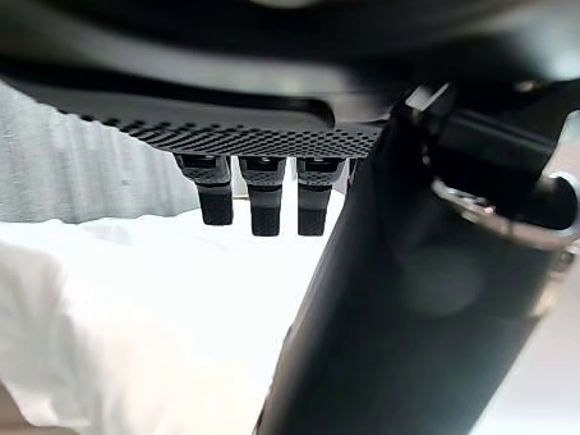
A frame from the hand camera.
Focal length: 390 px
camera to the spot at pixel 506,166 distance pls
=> It's about 2.5in away.
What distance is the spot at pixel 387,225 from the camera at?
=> 2.5in from the camera.
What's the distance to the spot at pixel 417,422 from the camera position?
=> Looks like 3.0in.
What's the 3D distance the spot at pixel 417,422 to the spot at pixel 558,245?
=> About 1.7in apart.
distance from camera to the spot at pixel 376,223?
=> Looks like 2.6in.
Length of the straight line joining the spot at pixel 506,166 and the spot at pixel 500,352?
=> Estimated: 1.3in.
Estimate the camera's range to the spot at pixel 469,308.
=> The camera is 2.5in from the spot at pixel 469,308.
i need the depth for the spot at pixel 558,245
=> I'd estimate 2.3in.
